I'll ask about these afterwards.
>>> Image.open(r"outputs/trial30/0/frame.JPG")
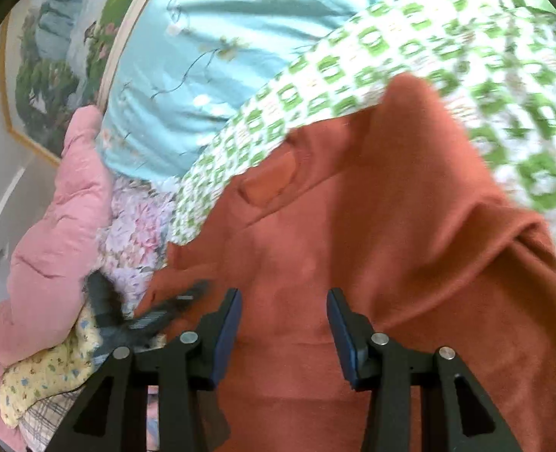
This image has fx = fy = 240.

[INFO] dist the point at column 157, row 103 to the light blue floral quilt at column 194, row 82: 10 centimetres
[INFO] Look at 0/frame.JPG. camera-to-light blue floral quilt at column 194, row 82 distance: 37 centimetres
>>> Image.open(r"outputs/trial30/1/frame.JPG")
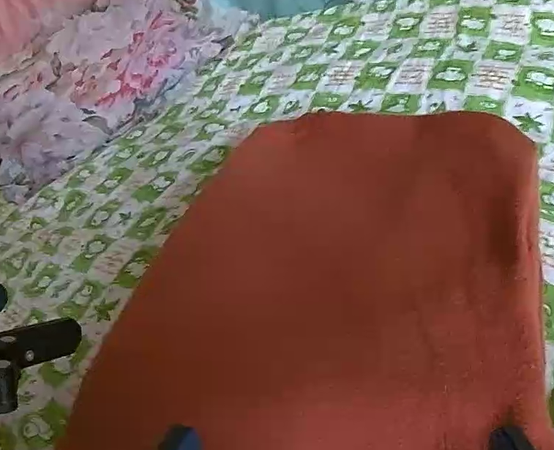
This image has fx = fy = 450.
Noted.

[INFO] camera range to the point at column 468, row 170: 24 centimetres
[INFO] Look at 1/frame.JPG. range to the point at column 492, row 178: 23 centimetres
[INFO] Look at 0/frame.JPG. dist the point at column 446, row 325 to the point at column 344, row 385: 8 centimetres
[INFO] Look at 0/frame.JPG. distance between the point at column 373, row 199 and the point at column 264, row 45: 32 centimetres
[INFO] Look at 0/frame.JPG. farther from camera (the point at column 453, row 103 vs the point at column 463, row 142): The point at column 453, row 103
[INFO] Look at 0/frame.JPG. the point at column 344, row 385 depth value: 13 centimetres
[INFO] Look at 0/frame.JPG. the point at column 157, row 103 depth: 41 centimetres
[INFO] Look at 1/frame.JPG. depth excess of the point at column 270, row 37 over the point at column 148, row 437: 41 centimetres
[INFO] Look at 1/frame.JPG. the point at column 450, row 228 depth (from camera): 22 centimetres
